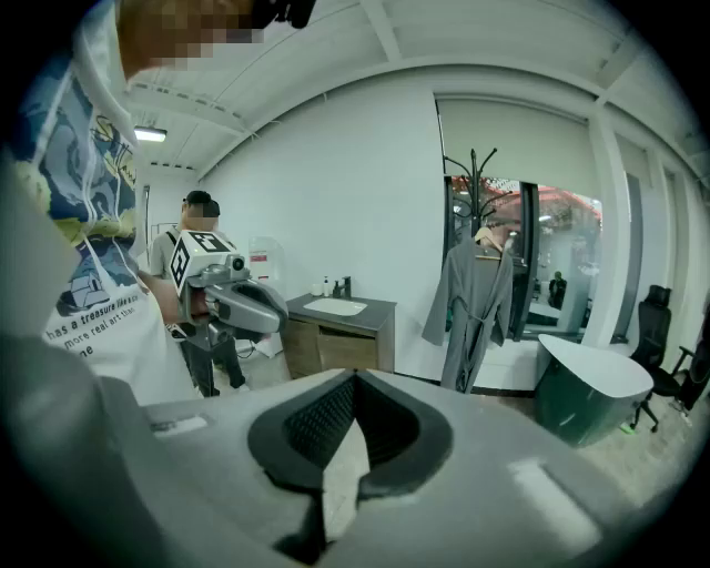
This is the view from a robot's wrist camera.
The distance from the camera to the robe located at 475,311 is 77 centimeters.
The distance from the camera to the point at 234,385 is 98 centimeters.
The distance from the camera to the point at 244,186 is 164 centimeters.
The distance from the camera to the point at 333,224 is 129 centimeters.
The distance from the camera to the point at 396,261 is 116 centimeters.
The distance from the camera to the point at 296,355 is 106 centimeters.
